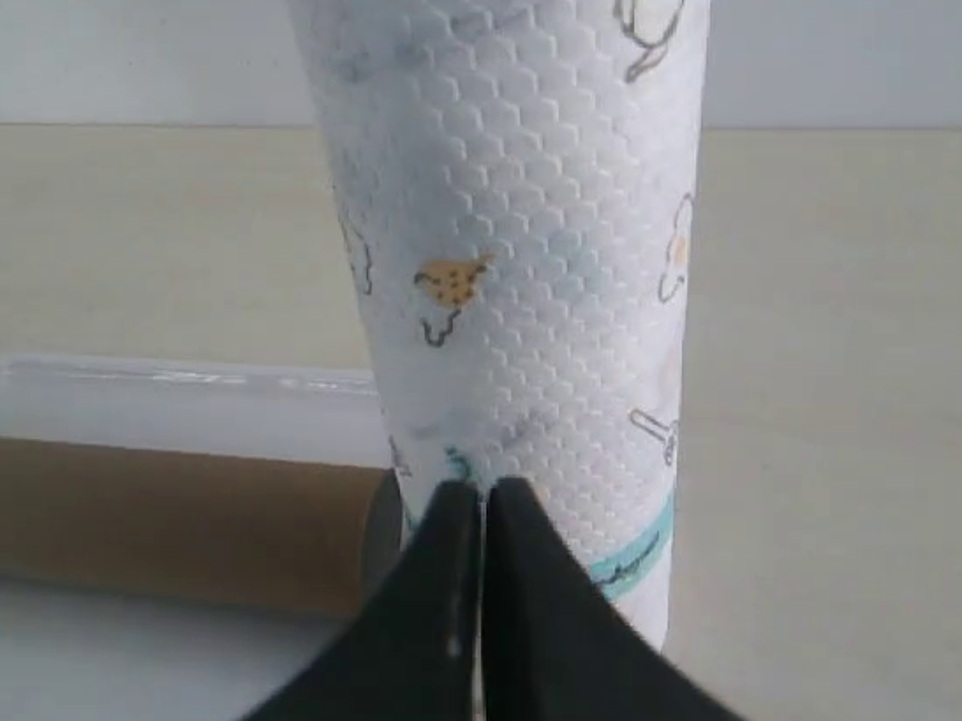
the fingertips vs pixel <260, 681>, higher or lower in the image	Higher.
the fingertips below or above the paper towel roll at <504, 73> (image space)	Below.
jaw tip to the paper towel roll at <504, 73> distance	3 in.
